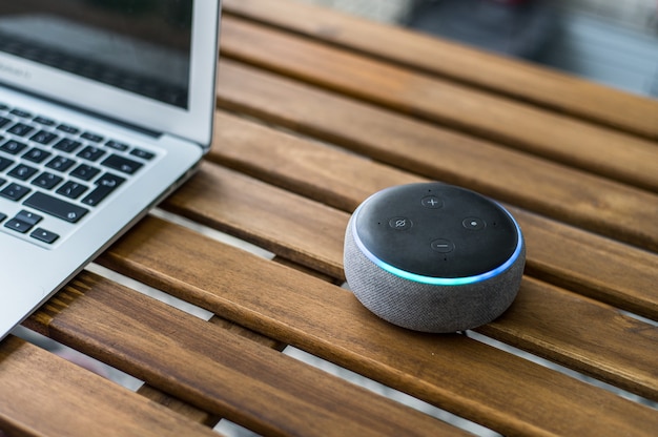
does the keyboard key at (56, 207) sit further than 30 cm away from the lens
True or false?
true

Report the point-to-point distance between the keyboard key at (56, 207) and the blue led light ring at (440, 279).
23.7 cm

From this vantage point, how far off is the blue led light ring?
65.2 cm

